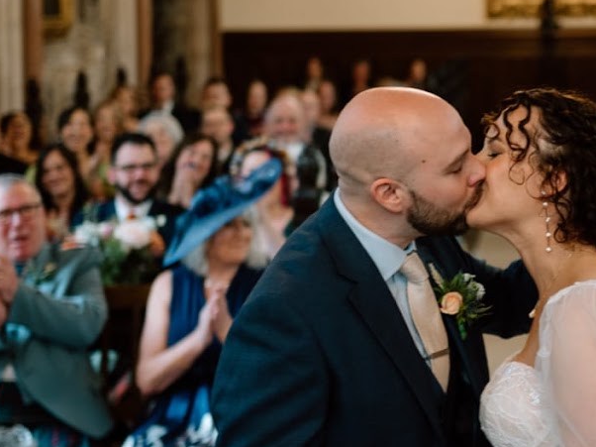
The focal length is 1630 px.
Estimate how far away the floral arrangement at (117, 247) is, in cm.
618.0
